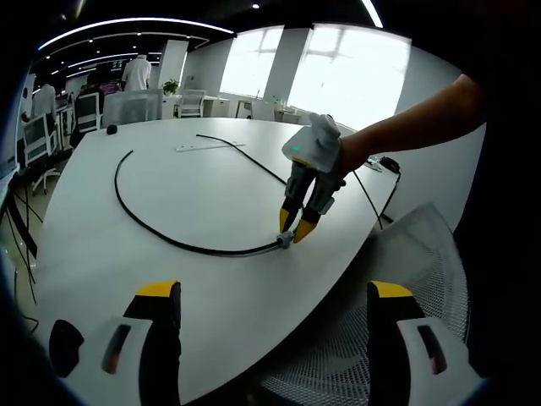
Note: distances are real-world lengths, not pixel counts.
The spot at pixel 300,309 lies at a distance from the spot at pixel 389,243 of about 27 centimetres.
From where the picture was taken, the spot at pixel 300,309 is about 21 centimetres away.
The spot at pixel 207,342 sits 14 centimetres from the camera.
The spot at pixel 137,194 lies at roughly 30 centimetres from the camera.
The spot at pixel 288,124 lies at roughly 166 centimetres from the camera.
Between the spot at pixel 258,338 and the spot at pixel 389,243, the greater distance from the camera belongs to the spot at pixel 389,243.
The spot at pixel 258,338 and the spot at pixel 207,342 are 6 centimetres apart.
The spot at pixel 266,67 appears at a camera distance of 282 centimetres.
